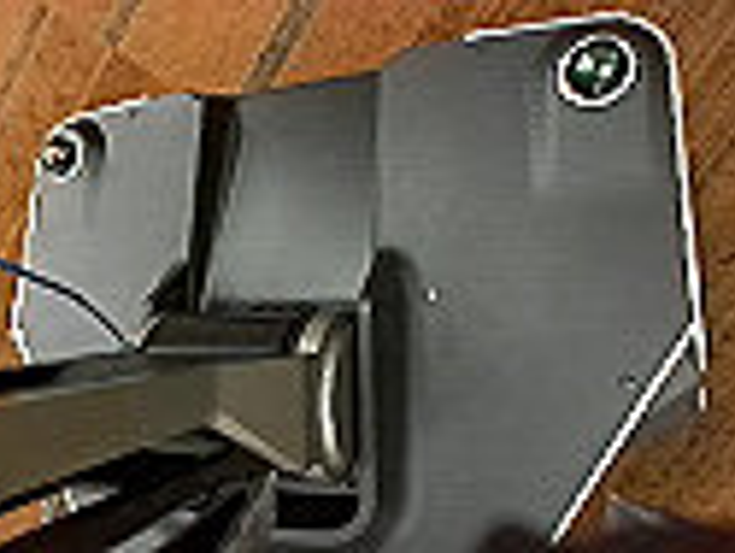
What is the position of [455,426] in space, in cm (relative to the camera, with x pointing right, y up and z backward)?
(6.6, -11.3, -40.1)

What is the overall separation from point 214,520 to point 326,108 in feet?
1.436

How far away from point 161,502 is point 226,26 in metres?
0.781

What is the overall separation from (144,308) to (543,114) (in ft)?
1.318

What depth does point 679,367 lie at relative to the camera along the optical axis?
366mm

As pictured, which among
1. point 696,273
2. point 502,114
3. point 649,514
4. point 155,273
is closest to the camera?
point 649,514

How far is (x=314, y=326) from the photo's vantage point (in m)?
0.368

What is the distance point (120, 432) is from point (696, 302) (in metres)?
0.360

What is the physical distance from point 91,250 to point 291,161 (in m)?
0.233

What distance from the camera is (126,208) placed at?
1.779ft

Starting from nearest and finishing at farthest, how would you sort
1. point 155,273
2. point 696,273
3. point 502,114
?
point 696,273, point 502,114, point 155,273

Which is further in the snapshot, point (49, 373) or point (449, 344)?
point (449, 344)

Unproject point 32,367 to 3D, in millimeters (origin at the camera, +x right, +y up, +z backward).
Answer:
(-152, -42, -238)

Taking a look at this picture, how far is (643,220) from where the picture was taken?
1.246 ft

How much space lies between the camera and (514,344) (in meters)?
0.396

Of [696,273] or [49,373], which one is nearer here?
[49,373]

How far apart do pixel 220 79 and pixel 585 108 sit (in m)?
0.616

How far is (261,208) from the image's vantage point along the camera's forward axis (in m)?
0.537

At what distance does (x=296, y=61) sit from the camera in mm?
791

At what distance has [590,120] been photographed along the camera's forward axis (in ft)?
1.303

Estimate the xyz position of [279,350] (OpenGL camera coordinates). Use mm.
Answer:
(-59, -50, -356)

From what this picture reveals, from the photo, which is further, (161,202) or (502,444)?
(161,202)

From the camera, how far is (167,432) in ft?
0.782
